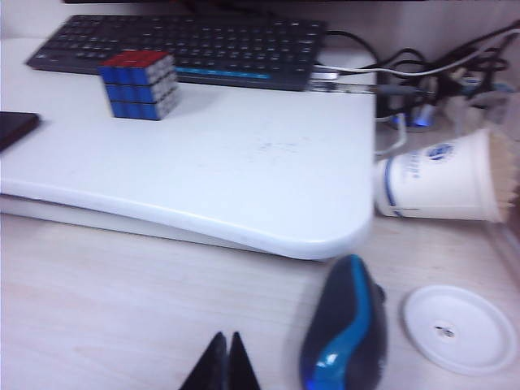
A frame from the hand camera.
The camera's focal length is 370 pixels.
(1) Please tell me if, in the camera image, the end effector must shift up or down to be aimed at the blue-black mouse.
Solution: down
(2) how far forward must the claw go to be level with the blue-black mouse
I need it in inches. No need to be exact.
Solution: 2 inches
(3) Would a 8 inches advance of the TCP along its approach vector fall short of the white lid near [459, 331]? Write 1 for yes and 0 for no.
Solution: 0
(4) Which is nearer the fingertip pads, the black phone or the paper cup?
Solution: the paper cup
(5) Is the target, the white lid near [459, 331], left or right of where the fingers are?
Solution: right
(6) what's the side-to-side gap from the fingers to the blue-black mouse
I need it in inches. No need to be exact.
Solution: 2 inches to the right
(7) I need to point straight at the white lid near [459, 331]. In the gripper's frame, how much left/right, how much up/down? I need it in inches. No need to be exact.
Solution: 5 inches to the right; 5 inches down
